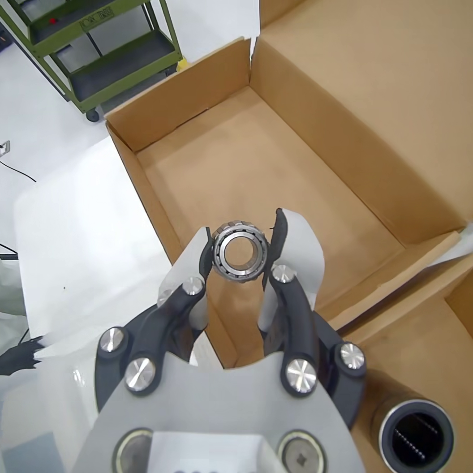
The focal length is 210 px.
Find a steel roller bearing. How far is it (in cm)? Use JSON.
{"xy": [241, 274], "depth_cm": 11.6}
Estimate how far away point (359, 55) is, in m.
0.203
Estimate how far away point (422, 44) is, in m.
0.183
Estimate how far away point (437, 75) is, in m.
0.174
